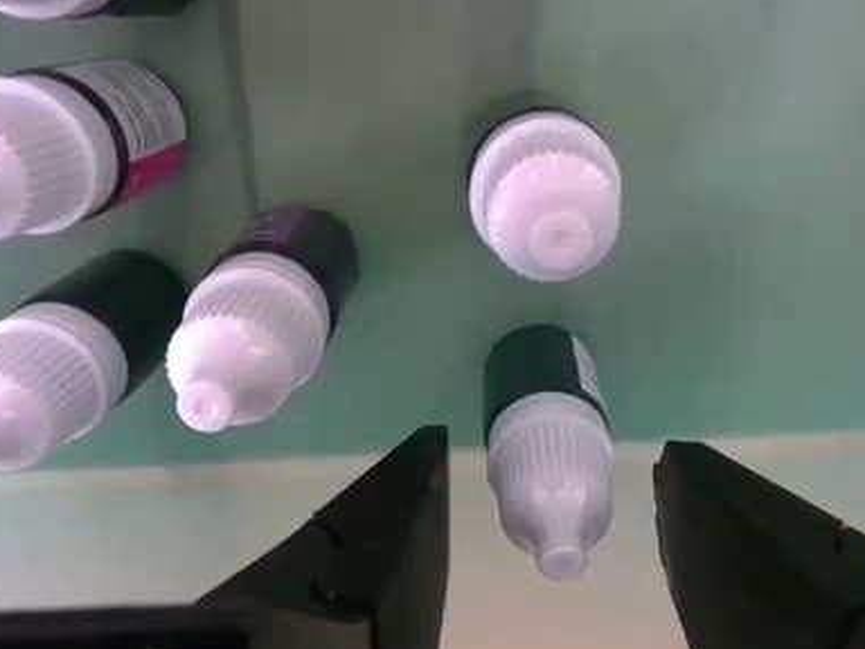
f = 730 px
Operator: Where does the small whitish bottle at (266, 305) sit laterally compared with the fingertips?
Options: left by 0.037 metres | right by 0.037 metres
Robot: left by 0.037 metres
Operator: In which direction and by how much should the end effector translate sideways to align with the small white-capped bottle at (546, 420)? [m]
Robot: left by 0.003 metres
Operator: Tell me the up/down offset of the small whitish bottle at (266, 305) relative to the end effector's line of sight in the wrist image.
Options: down by 0.029 metres | up by 0.029 metres
Robot: up by 0.029 metres
